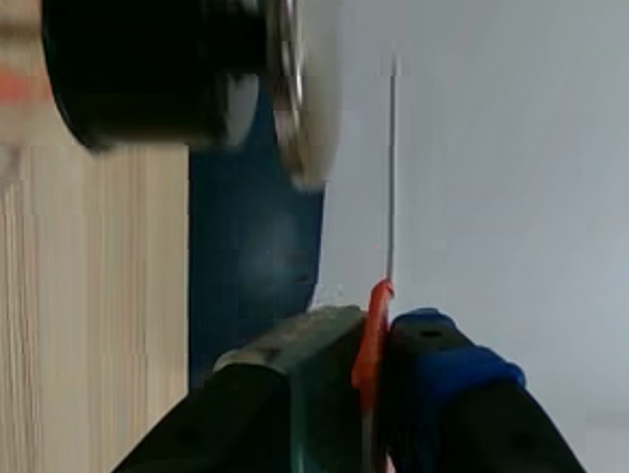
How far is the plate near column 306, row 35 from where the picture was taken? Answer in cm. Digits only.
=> 13.7
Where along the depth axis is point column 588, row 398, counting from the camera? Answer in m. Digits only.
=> 2.297
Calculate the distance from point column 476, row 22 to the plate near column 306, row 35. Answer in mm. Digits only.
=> 1159
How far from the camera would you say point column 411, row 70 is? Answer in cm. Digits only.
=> 134.0
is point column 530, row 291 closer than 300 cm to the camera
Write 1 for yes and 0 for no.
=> 1
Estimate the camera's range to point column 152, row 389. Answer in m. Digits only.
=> 0.517
